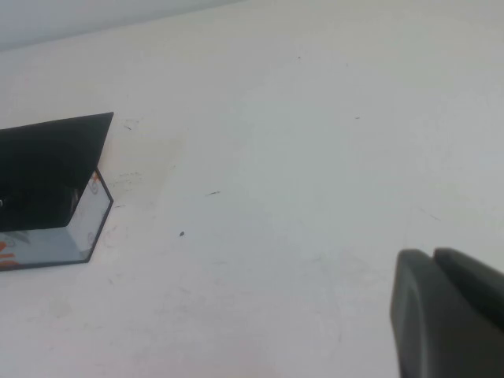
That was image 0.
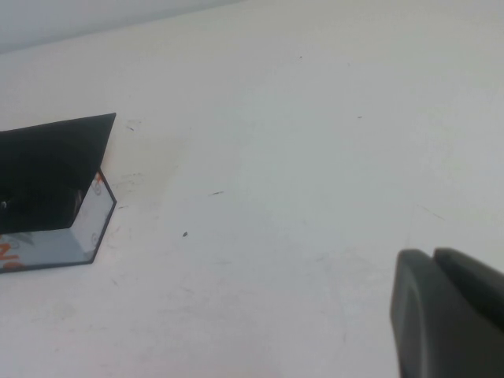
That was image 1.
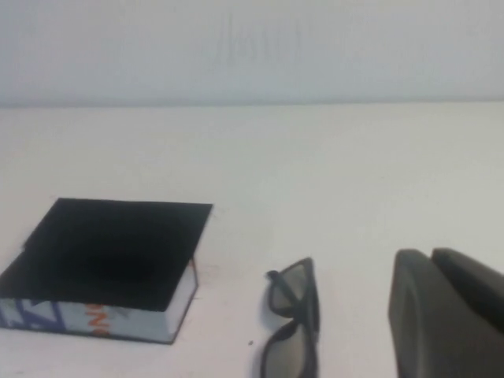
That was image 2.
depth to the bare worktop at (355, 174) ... 58.1 cm
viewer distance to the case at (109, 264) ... 41.7 cm
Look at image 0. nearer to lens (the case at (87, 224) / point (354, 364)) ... Point (354, 364)
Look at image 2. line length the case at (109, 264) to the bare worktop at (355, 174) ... 31.1 cm
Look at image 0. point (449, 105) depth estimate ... 41.2 cm
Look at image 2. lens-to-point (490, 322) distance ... 8.4 cm
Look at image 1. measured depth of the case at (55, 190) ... 36.2 cm
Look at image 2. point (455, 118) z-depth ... 68.1 cm
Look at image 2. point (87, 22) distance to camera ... 72.2 cm
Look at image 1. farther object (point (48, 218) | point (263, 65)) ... Point (263, 65)
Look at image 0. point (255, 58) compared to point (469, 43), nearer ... Point (469, 43)
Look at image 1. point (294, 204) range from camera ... 35.5 cm
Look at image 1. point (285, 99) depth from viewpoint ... 48.1 cm
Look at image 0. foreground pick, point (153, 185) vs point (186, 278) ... Point (186, 278)
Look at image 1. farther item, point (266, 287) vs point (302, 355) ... Point (266, 287)
